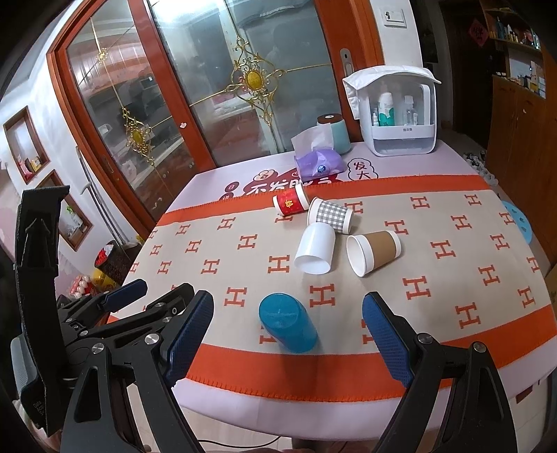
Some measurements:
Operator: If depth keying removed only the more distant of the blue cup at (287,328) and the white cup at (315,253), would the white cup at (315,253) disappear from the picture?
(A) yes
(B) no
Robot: A
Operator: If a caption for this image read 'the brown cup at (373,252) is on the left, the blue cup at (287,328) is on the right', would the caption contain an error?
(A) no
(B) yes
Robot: B
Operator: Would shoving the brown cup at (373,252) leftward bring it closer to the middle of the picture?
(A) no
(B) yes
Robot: B
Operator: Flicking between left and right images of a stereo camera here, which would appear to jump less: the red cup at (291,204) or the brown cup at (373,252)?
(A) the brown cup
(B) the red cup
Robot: B
